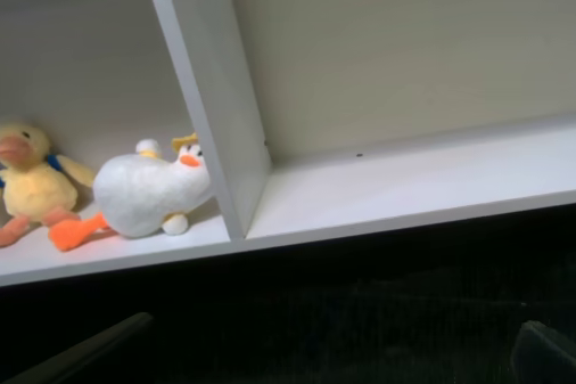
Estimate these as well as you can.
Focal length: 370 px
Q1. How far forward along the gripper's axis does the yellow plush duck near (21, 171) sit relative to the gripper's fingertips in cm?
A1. The approach-axis offset between the TCP and the yellow plush duck near (21, 171) is 28 cm.

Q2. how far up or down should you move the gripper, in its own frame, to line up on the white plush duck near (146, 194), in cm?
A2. The up/down move of the end effector in its own frame that lines it up with the white plush duck near (146, 194) is 7 cm down.

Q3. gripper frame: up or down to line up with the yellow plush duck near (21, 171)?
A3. To aim directly at the yellow plush duck near (21, 171), the end effector must shift, in its own frame, down.

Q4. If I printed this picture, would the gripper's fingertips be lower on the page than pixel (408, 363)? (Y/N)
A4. N.

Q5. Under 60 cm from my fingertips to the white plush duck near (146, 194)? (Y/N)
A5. Y

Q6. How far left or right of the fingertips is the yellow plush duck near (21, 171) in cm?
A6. The left/right gap between the gripper fingers and the yellow plush duck near (21, 171) measures 34 cm left.

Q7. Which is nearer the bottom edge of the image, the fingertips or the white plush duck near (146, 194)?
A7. The fingertips are nearer the bottom of the image than the white plush duck near (146, 194).

